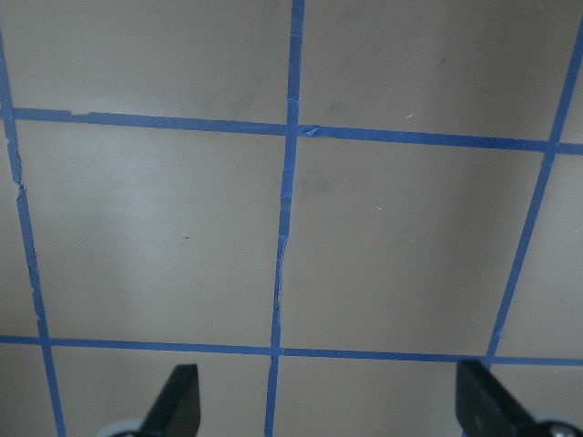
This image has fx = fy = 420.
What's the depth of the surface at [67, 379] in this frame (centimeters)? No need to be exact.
46
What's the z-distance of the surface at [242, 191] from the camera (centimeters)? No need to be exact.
39
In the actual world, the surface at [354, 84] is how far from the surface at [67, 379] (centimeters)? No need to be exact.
43
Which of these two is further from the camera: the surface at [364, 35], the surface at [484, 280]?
surface at [484, 280]
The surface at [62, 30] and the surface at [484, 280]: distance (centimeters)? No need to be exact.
45
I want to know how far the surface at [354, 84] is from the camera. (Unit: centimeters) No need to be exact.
36
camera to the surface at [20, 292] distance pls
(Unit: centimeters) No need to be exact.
42
